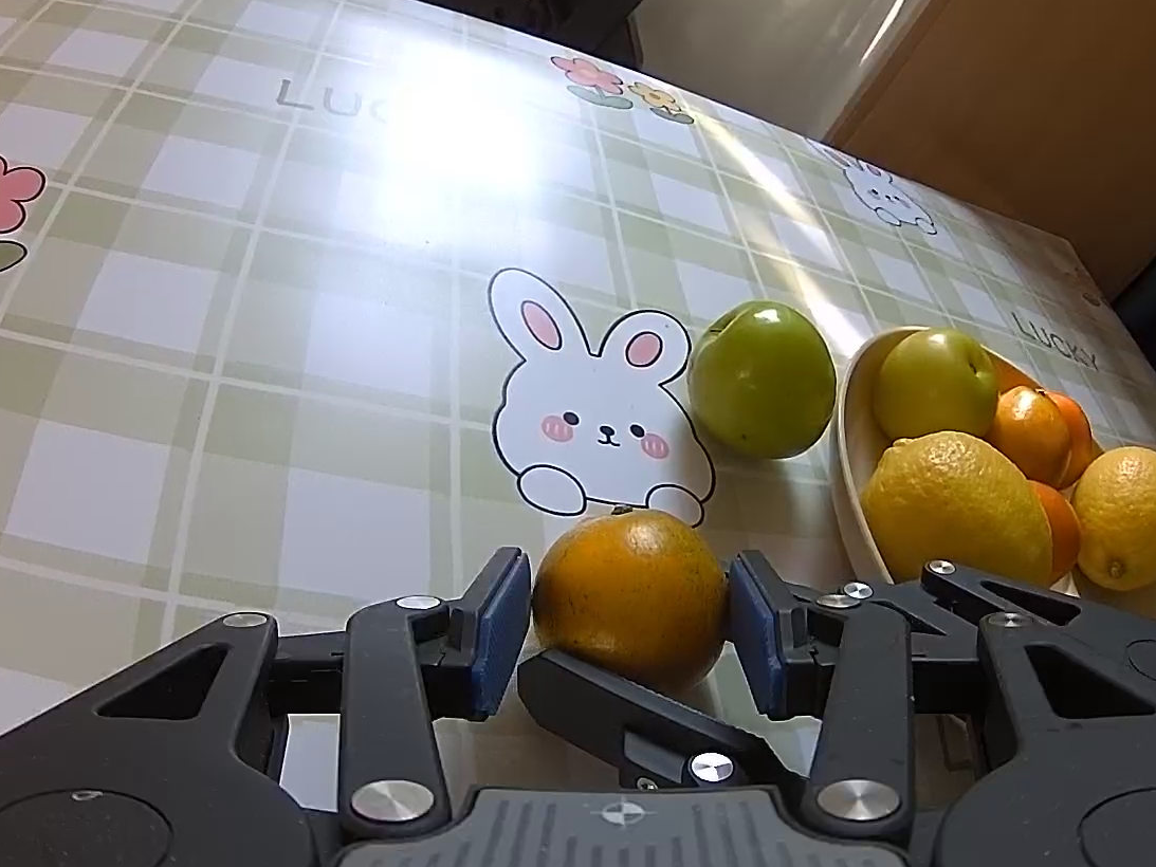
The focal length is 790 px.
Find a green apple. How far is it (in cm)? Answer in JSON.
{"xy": [764, 379], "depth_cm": 22.0}
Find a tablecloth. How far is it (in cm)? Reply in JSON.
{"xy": [166, 355], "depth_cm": 17.5}
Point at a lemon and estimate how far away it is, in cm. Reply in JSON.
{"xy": [956, 509], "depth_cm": 19.8}
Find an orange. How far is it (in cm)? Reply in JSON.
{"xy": [631, 595], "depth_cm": 13.6}
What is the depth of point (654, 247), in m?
0.302
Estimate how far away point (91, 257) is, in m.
0.180
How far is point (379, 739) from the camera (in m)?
0.067
